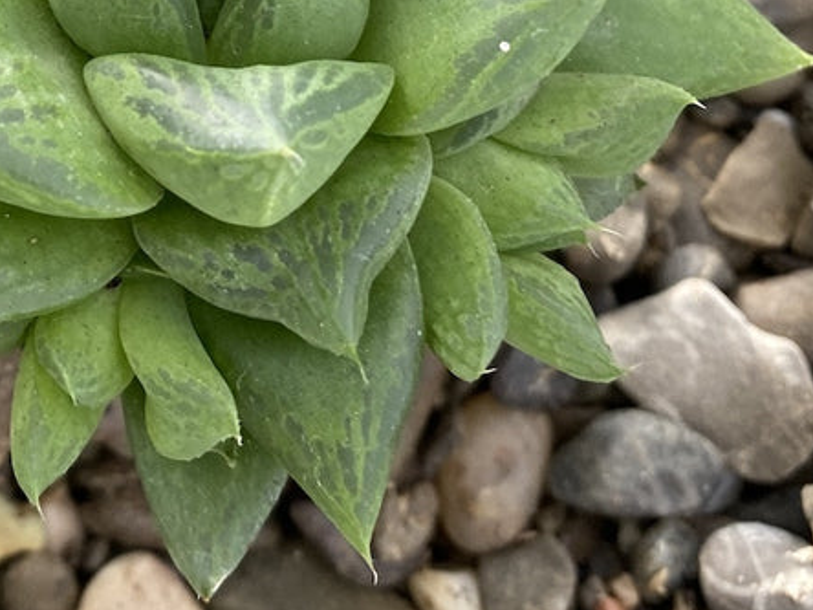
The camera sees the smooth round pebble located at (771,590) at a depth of 17.2 cm.
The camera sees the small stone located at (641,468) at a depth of 17.7 cm.
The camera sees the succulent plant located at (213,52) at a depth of 13.4 cm.
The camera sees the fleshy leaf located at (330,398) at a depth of 13.6 cm.
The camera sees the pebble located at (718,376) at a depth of 17.9 cm.
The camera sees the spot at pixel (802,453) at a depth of 17.7 cm.
